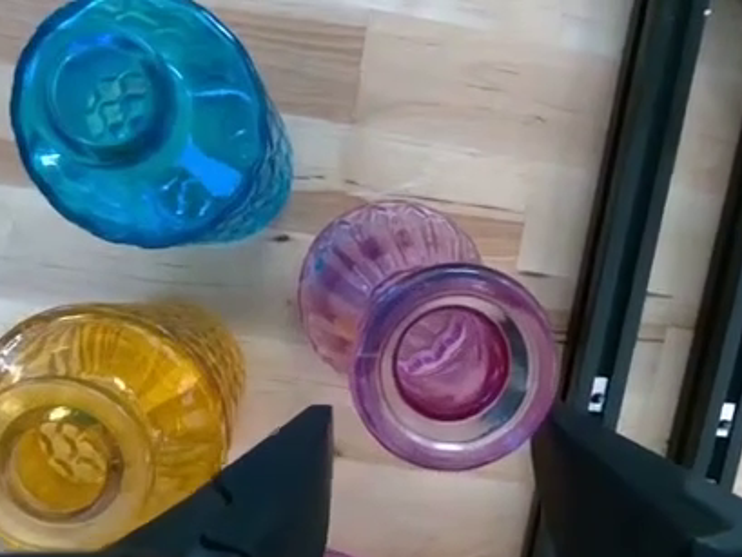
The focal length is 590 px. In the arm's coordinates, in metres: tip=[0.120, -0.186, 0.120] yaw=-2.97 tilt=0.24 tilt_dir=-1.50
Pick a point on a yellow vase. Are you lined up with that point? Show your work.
Yellow vase: at (106, 383)
Spot straight below the gripper: (435, 427)
Error right in the image ≈ -0.078 m
Error up in the image ≈ 0.000 m
Image right, in the arm's axes = (cos(yaw), sin(yaw)) = (cos(-2.97), sin(-2.97)) = (-0.985, -0.171)
Image up, in the arm's axes = (-sin(yaw), cos(yaw)) = (0.171, -0.985)
Move = error right × image right + error up × image up = -0.078 × (-0.985, -0.171) + 0.000 × (0.171, -0.985) = (0.077, 0.013) m
Goal = tip + move = (0.120, -0.186) + (0.077, 0.013) = (0.197, -0.173) m
Distance to move = √(0.077² + 0.013²) = 0.078 m
Lined up (within 0.02 m)? 0.078 ≥ 0.02, so no
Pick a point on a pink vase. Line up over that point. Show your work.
Pink vase: at (425, 323)
Spot straight below the gripper: (435, 427)
Error right in the image ≈ -0.002 m
Error up in the image ≈ 0.021 m
Image right, in the arm's axes = (cos(yaw), sin(yaw)) = (cos(-2.97), sin(-2.97)) = (-0.985, -0.171)
Image up, in the arm's axes = (-sin(yaw), cos(yaw)) = (0.171, -0.985)
Move = error right × image right + error up × image up = -0.002 × (-0.985, -0.171) + 0.021 × (0.171, -0.985) = (0.006, -0.020) m
Goal = tip + move = (0.120, -0.186) + (0.006, -0.020) = (0.126, -0.206) m
Distance to move = √(0.006² + (-0.020)²) = 0.021 m
Already lined up (within 0.02 m)? 0.021 ≥ 0.02, so no
